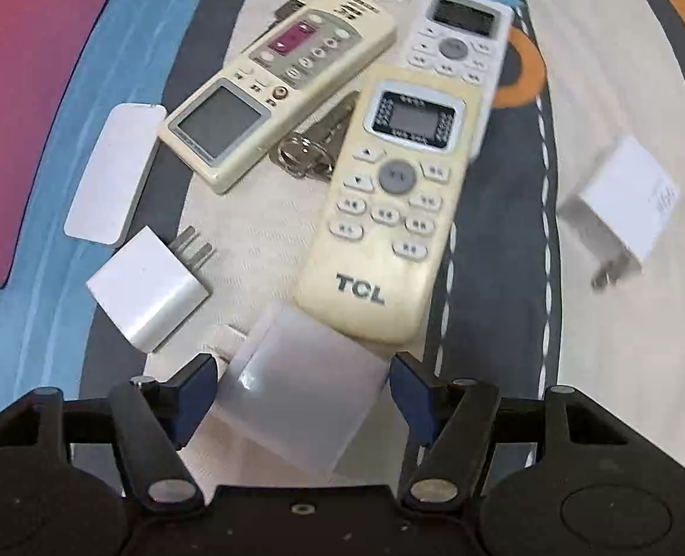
The distance between the lens and the spot at x=93, y=33 is 9.4 inches.
Of the spot at x=578, y=509 and the spot at x=426, y=242, the camera is farther from the spot at x=426, y=242.
Relative to the camera, the spot at x=300, y=125 sits at a depth of 8.1 inches.
Comparing how far the spot at x=159, y=11 and the spot at x=397, y=168 are from the camera, the nearer is the spot at x=397, y=168.
